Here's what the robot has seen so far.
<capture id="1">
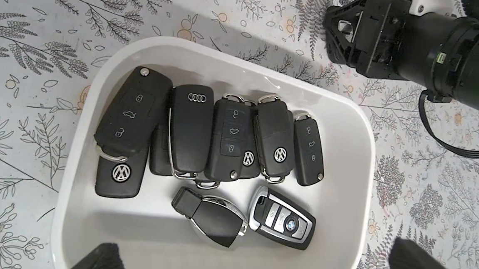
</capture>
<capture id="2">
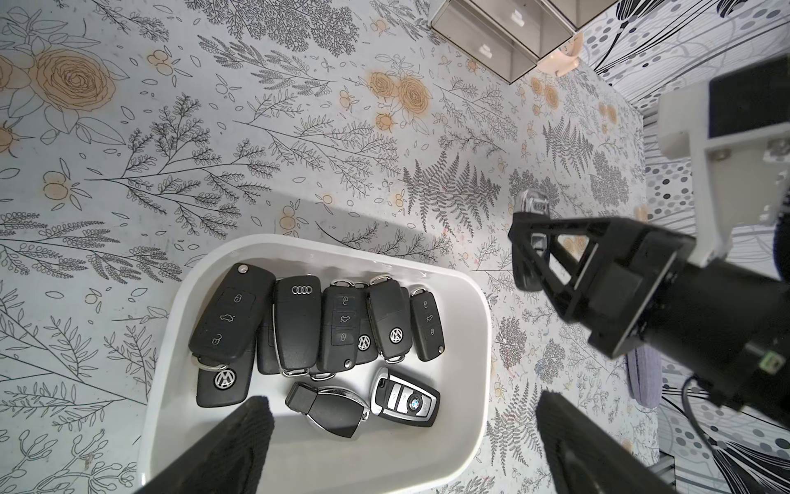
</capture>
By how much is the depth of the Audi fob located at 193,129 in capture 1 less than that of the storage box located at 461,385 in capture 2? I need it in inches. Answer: 2.5 inches.
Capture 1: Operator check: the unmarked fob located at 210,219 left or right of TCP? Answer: Left.
